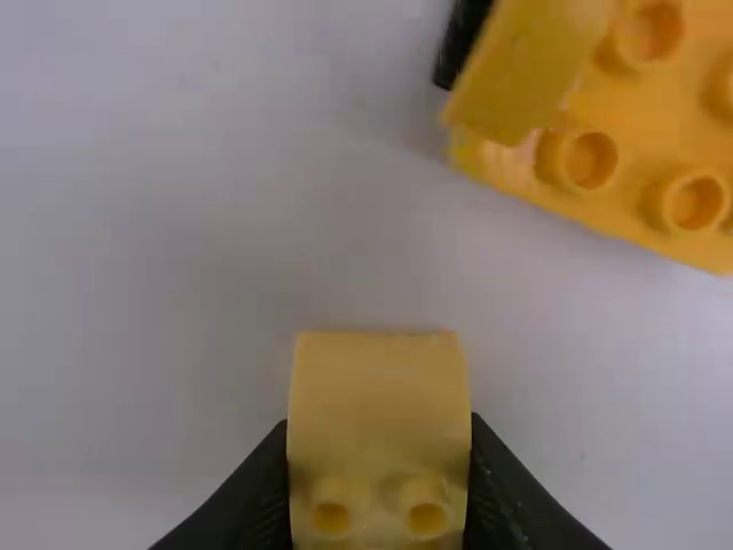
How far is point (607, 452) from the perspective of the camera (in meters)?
0.101

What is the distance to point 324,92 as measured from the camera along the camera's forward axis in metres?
0.078

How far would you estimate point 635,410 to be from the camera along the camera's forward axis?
0.321ft

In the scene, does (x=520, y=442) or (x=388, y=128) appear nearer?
(x=388, y=128)

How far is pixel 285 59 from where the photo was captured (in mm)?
76

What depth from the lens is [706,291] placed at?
0.089 meters

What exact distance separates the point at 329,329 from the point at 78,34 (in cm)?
6.8

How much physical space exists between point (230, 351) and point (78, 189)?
0.138ft

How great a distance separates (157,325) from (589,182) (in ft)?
0.274

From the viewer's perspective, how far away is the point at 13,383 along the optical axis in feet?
0.313

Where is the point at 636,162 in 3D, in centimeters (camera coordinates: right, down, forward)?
(3.6, -1.6, 6.2)

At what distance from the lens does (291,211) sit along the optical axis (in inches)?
3.32

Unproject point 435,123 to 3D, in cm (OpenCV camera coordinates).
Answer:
(1.1, -2.8, 8.0)

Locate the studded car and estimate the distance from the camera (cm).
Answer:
[643, 150], 6.2 cm

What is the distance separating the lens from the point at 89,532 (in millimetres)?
108

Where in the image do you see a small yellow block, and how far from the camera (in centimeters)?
(378, 401), 7.6 centimeters
